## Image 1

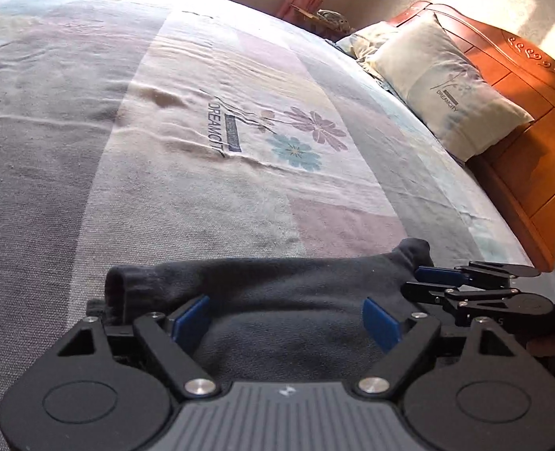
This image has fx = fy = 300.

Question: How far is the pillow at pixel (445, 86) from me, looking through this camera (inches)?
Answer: ~33.1 in

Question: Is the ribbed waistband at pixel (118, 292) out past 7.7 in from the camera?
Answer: no

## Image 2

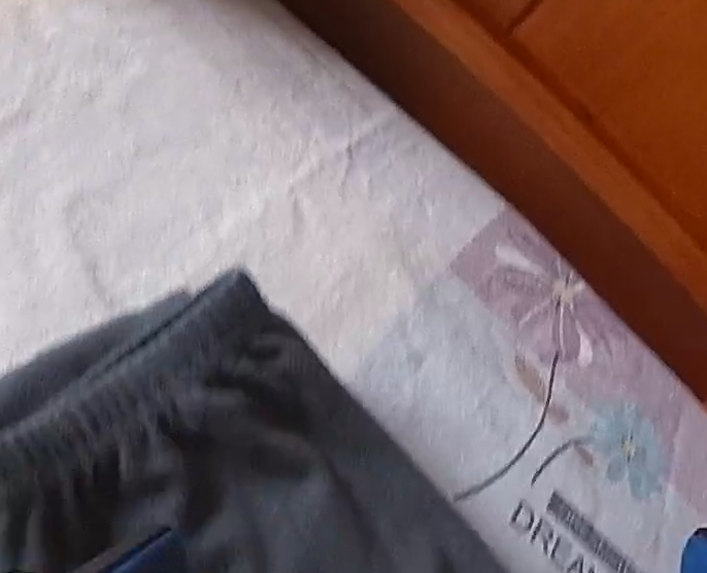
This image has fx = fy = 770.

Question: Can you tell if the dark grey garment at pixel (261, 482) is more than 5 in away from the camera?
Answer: yes

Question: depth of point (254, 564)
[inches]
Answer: ~9.3 in

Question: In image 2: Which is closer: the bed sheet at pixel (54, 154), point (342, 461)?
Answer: point (342, 461)

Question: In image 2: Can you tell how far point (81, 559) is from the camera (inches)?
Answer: ~8.2 in

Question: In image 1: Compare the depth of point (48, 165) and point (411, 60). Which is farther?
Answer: point (411, 60)

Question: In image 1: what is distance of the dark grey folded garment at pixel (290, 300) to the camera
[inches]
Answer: ~6.6 in

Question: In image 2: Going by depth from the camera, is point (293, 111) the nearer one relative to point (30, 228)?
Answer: no

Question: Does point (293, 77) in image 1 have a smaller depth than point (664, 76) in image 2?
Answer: no

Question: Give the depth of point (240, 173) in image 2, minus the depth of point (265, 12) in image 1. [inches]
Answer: -62.3 in

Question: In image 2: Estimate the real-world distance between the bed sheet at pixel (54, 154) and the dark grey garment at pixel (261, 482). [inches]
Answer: ~6.9 in

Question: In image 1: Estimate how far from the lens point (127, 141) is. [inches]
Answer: ~8.6 in

